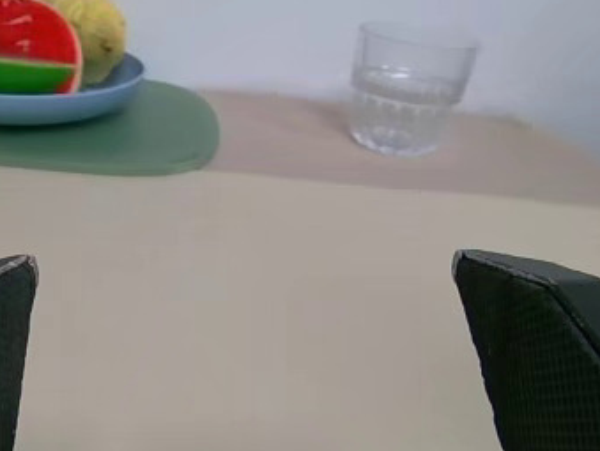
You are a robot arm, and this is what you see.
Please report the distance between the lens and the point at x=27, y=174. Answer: 389 mm
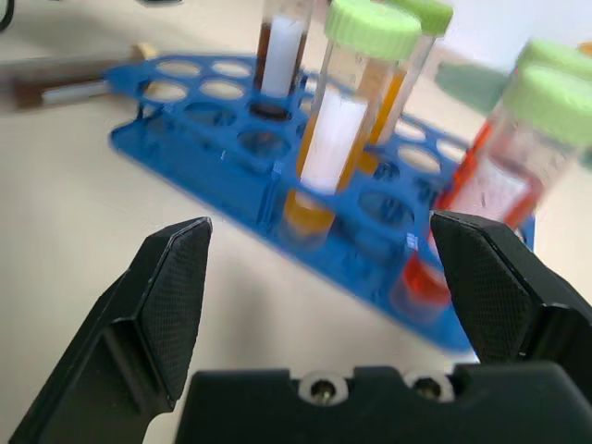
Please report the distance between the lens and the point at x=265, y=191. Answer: 177 mm
